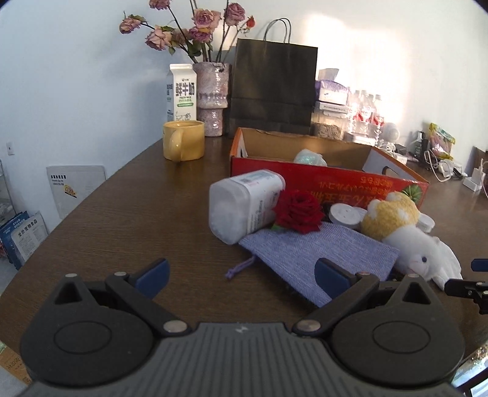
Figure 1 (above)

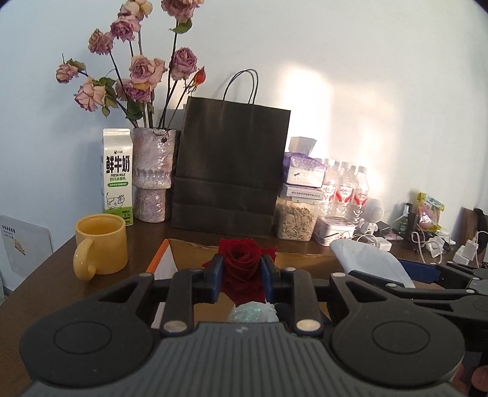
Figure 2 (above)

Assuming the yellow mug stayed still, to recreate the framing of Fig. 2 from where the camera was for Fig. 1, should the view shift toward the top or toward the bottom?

Toward the top

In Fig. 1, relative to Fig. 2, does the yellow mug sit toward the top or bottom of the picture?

Top

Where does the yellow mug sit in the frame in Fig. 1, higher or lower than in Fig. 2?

Higher

